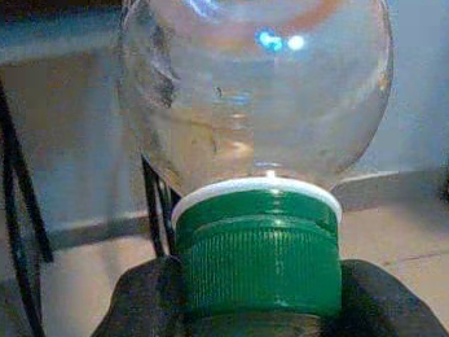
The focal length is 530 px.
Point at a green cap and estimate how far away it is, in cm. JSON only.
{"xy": [256, 249], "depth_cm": 8.4}
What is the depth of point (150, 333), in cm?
7.3
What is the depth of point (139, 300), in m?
0.08
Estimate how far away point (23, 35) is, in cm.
40.9
